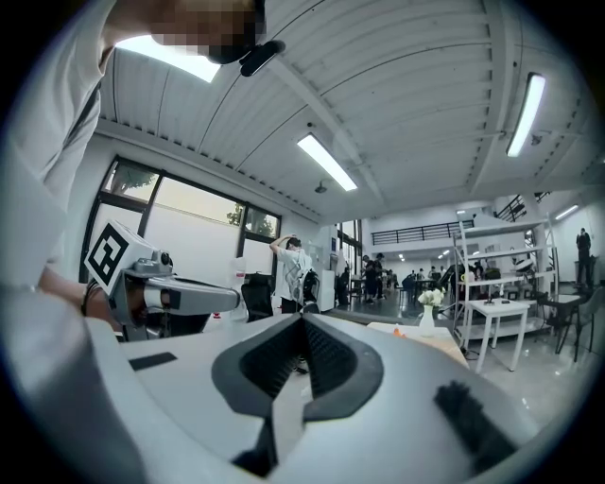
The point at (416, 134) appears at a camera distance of 1.31 meters.
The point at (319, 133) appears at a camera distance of 1.57 meters.
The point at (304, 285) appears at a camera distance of 1.54 meters.
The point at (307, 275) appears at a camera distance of 1.56 meters.
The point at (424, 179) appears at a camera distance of 2.07 meters.
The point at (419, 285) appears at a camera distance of 3.69 meters.
